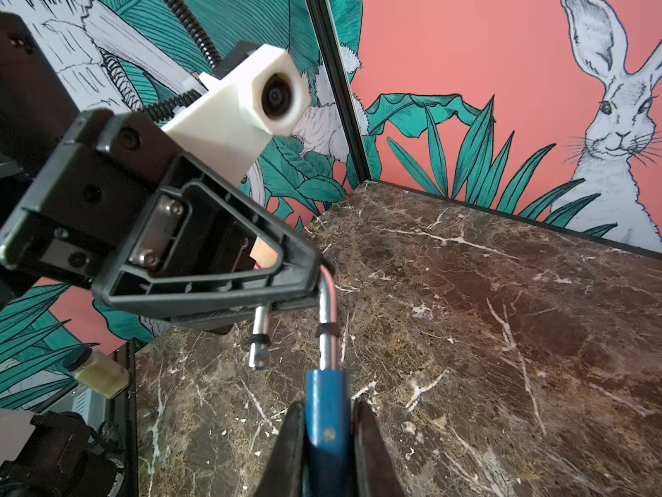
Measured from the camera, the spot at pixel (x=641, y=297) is 0.343m away.
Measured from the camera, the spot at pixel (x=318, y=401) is 0.075m away.
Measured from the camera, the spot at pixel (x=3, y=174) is 0.134m away.
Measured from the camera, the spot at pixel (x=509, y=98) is 0.451m away.
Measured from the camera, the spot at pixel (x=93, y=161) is 0.103m away.
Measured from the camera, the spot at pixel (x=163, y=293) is 0.104m away.
